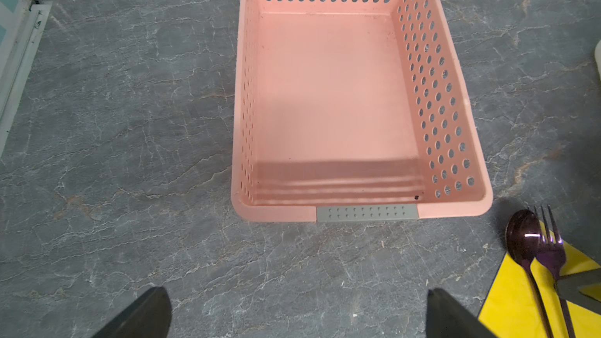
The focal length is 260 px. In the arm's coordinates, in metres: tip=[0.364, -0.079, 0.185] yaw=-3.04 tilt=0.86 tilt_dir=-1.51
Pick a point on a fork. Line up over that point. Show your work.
Fork: pixel (552, 253)
Going straight down, the gripper lands at: (285, 283)
Offset right in the picture ~ 0.277 m
Offset up in the picture ~ 0.024 m
Picture right, in the arm's axes = (cos(yaw), sin(yaw)) = (cos(-3.04), sin(-3.04)) = (-0.995, -0.101)
Picture up, in the arm's axes = (-sin(yaw), cos(yaw)) = (0.101, -0.995)
Move = offset right * picture right + offset up * picture up = 0.277 * (-0.995, -0.101) + 0.024 * (0.101, -0.995) = (-0.273, -0.052) m
Goal = tip + move = (0.364, -0.079) + (-0.273, -0.052) = (0.091, -0.131) m
Distance to move = sqrt((-0.273)**2 + (-0.052)**2) = 0.278 m
Already lined up (within 0.02 m)? 0.278 >= 0.02, so no
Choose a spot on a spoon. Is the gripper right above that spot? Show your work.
Spoon: pixel (521, 242)
Going straight down, the gripper lands at: (285, 283)
Offset right in the picture ~ 0.241 m
Offset up in the picture ~ 0.035 m
Picture right, in the arm's axes = (cos(yaw), sin(yaw)) = (cos(-3.04), sin(-3.04)) = (-0.995, -0.101)
Picture up, in the arm's axes = (-sin(yaw), cos(yaw)) = (0.101, -0.995)
Move = offset right * picture right + offset up * picture up = 0.241 * (-0.995, -0.101) + 0.035 * (0.101, -0.995) = (-0.236, -0.059) m
Goal = tip + move = (0.364, -0.079) + (-0.236, -0.059) = (0.128, -0.138) m
Distance to move = sqrt((-0.236)**2 + (-0.059)**2) = 0.243 m
Lined up (within 0.02 m)? 0.243 >= 0.02, so no
